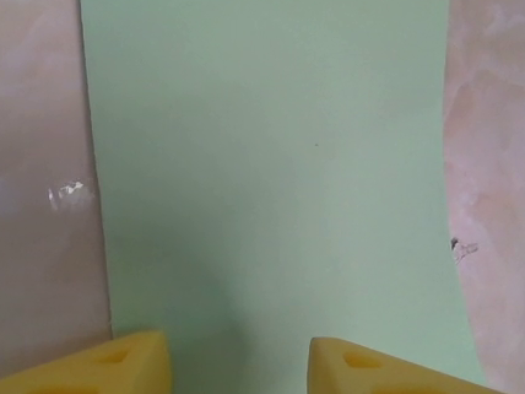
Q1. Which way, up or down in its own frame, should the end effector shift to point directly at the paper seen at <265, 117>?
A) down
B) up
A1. B

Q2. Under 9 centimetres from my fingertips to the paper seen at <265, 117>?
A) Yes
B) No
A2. A

